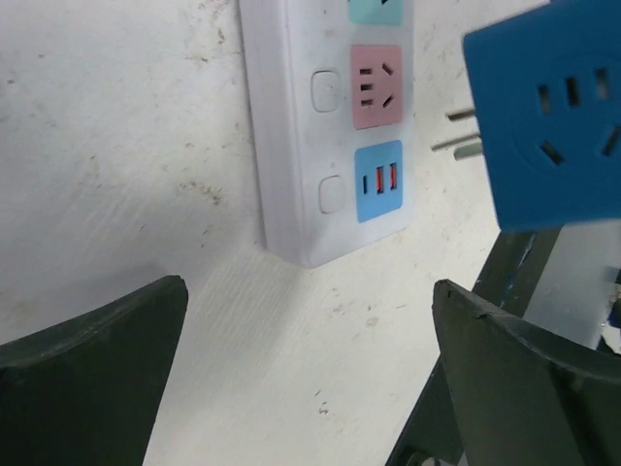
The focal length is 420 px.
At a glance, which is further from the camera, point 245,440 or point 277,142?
point 245,440

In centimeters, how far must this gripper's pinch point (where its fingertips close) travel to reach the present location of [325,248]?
3.6

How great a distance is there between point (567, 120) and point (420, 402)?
0.285 meters

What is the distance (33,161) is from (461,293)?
0.137 metres

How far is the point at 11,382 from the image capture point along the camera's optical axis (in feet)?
0.221

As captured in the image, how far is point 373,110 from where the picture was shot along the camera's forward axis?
0.185 m

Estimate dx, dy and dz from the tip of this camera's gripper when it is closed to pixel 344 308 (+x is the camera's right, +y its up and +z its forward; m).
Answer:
(0.021, -0.026, 0.099)

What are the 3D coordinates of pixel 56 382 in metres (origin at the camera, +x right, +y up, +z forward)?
(-0.047, -0.028, 0.078)

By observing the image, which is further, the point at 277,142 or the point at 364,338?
the point at 364,338

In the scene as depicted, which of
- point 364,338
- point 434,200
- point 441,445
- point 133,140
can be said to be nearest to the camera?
point 133,140

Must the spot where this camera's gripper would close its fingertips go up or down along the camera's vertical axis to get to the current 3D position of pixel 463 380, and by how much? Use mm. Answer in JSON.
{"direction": "down", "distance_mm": 22}

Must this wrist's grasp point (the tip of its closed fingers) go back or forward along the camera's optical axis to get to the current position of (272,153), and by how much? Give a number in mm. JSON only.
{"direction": "forward", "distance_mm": 22}

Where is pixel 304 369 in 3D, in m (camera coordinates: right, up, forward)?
(-0.003, -0.077, 0.236)

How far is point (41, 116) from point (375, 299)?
0.656 feet

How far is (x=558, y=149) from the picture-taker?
0.110m

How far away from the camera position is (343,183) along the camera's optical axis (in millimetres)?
182

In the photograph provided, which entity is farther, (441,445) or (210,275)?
(441,445)

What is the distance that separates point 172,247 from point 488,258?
293 millimetres

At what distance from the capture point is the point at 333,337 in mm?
248

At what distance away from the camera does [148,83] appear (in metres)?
0.150

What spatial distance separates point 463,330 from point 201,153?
0.117 m

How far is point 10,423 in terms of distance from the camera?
0.067m

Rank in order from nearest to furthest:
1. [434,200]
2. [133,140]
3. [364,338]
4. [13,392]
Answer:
1. [13,392]
2. [133,140]
3. [364,338]
4. [434,200]

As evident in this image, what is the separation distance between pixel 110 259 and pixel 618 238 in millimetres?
819

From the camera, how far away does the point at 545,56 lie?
105 millimetres

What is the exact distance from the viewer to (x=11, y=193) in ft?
0.427

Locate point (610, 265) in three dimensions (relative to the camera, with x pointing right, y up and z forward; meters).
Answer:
(0.520, -0.056, 0.704)
